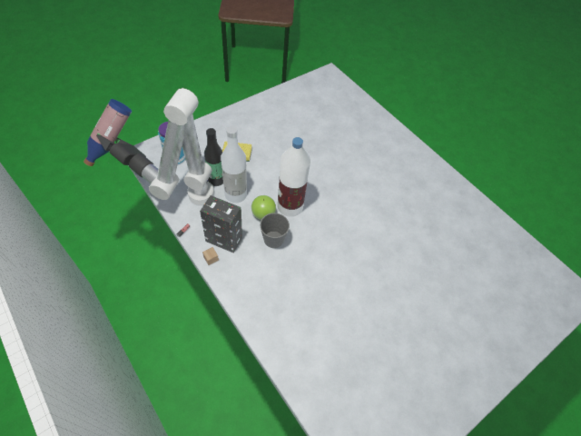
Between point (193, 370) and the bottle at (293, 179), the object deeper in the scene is point (193, 370).
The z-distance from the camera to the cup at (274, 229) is 1.37 meters.
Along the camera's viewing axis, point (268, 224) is 1.35 meters out.
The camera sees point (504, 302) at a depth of 1.30 meters.
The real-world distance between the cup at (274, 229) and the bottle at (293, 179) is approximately 0.20 meters.
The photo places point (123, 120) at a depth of 1.31 meters.
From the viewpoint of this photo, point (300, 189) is 1.31 meters away.
